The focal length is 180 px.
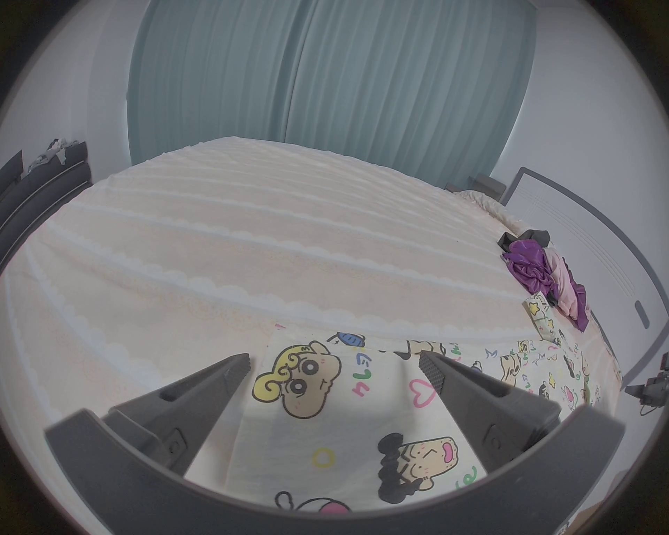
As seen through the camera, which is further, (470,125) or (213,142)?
(470,125)

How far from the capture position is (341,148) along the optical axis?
1117 millimetres

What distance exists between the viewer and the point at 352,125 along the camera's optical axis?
1017mm

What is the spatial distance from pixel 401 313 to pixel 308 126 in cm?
132.6

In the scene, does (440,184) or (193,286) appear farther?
(440,184)

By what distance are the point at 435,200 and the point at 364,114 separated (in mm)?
870

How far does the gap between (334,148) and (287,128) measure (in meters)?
0.350

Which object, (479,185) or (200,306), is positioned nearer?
(200,306)

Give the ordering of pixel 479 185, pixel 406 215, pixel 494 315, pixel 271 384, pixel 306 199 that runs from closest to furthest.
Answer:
pixel 271 384, pixel 494 315, pixel 306 199, pixel 406 215, pixel 479 185

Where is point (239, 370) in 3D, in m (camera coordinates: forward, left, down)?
(0.081, 0.050, 0.055)

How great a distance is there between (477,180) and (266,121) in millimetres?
1713

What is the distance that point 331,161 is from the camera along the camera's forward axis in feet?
2.101

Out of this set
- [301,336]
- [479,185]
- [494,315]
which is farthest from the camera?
[479,185]

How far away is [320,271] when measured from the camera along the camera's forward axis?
0.561 feet

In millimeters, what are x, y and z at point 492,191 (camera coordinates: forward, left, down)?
(1062, -1244, -593)

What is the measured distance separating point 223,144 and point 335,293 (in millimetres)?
836

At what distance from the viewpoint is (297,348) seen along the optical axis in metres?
0.104

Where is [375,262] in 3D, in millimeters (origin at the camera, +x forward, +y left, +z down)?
(204, -48, -6)

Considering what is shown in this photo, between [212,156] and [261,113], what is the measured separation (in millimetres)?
865

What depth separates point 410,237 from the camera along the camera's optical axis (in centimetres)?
28.0

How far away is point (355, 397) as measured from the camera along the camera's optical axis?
3.58 inches

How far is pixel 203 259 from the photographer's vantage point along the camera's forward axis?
144 mm

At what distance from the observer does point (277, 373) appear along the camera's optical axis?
0.090 m
